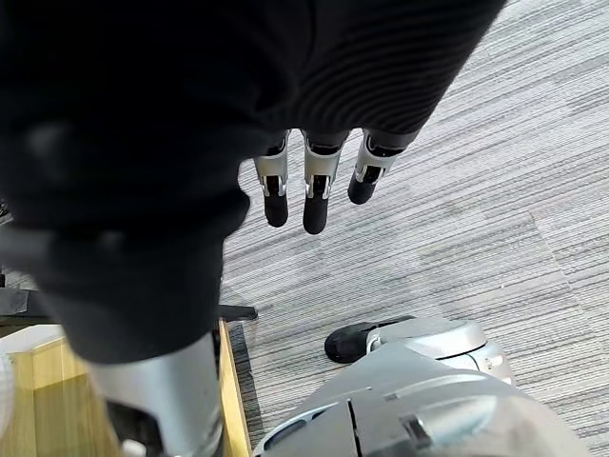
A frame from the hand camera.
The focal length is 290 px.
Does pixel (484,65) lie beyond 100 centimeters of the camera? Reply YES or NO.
NO
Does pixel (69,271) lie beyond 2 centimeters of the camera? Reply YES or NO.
YES
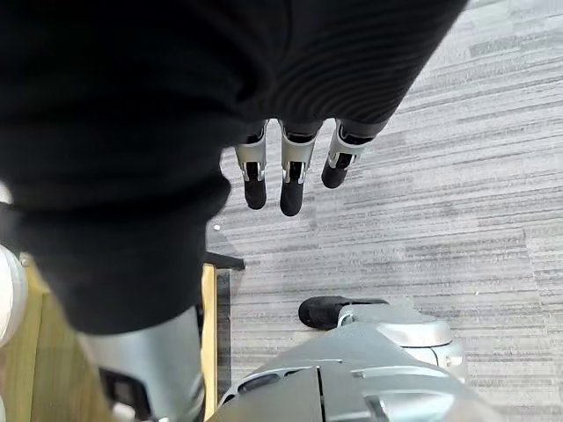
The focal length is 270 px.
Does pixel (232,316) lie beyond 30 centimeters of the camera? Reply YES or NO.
YES
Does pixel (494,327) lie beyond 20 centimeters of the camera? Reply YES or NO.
YES
